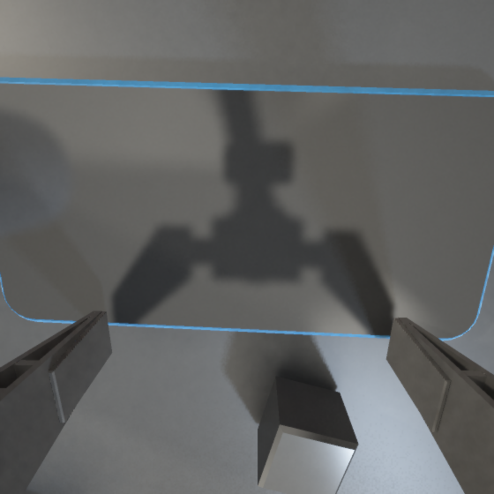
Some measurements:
Next target the cube @ (303, 439): what gripper-frame move gets the fingertips there in centimeters? Use signs: + is right and up and forward.
(+2, -3, -1)
What's the approach distance from the fingertips to the spot at pixel (281, 59) in centimeters?
2
What is the distance that the fingertips are from the phone @ (246, 205) in centimeters?
4
State whether the spot at pixel (485, 114) appears left or right of the gripper.
right
What's the fingertip-to-target distance if the target is the spot at pixel (475, 108) in centimeters?
9
If the end effector should aim straight at the spot at pixel (281, 59), what in-plane move is needed in centimeters? Count right and up as positive.
(+1, +8)
How far is the spot at pixel (485, 114) from me, looking through this camera in centimeters?
8
